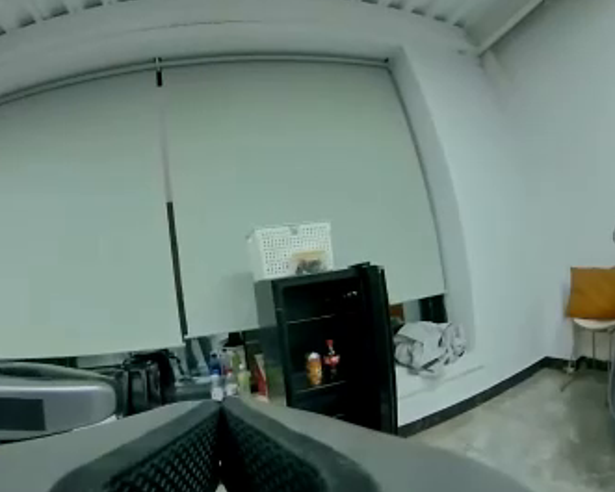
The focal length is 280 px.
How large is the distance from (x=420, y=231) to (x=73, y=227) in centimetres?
224.4

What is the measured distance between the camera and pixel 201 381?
1.50 m

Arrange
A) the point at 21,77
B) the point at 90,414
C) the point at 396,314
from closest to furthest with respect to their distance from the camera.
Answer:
the point at 90,414
the point at 21,77
the point at 396,314

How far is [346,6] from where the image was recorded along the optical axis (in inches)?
71.74

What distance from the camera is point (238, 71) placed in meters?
1.75

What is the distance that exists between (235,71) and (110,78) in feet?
2.83

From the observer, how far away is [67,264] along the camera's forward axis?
3.948ft

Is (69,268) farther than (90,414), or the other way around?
(69,268)

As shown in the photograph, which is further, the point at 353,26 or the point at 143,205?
the point at 353,26

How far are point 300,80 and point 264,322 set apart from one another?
167.4 centimetres

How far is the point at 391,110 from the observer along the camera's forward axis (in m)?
2.12

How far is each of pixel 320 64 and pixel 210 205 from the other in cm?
139.5

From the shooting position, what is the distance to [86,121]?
4.409 feet

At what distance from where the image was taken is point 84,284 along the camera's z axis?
122.6cm

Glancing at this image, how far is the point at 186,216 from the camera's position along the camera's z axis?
1492mm

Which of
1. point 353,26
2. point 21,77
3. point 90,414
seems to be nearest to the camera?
point 90,414

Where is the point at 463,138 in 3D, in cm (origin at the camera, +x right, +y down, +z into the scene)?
(118.5, -78.0, 203.9)

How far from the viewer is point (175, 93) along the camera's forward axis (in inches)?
61.94

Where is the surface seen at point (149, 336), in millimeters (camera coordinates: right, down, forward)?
(-837, 506, 1320)

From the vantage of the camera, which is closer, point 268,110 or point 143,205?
point 143,205

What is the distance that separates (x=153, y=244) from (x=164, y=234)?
8.3 cm

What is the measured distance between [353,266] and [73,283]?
1472 mm

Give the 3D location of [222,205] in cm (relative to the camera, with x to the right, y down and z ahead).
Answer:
(-48.5, -24.2, 157.1)
